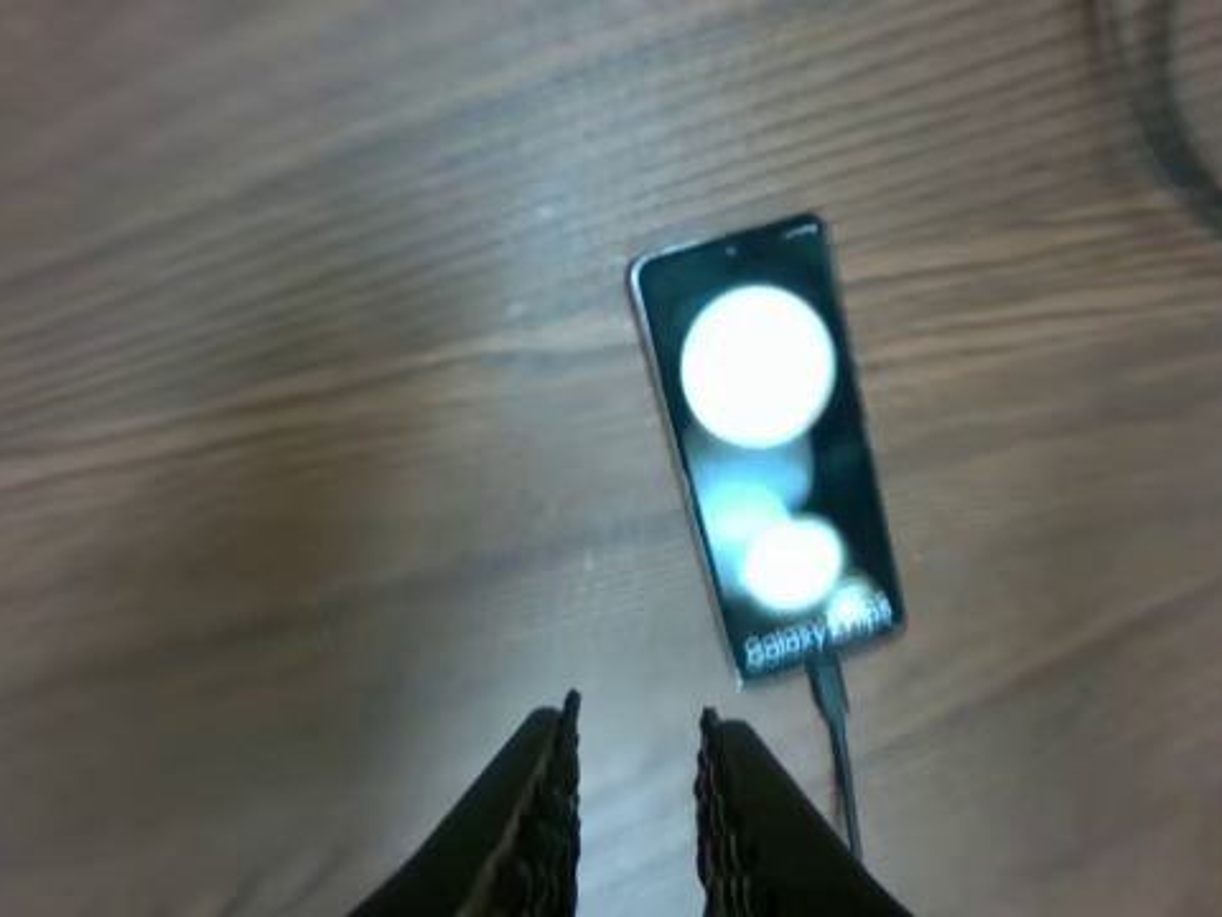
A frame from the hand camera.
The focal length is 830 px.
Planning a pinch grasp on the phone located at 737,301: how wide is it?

Just about 6.9 cm.

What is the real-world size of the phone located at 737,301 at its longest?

About 15.5 cm, I think.

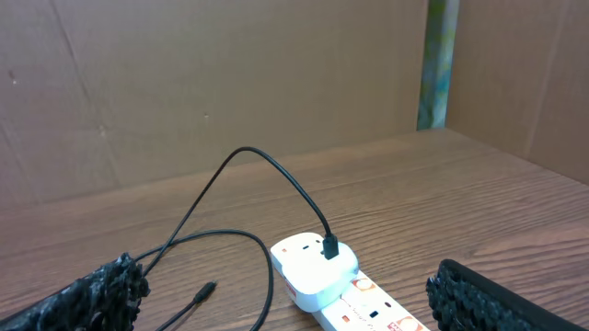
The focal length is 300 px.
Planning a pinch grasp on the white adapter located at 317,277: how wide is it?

Just about 6.8 cm.

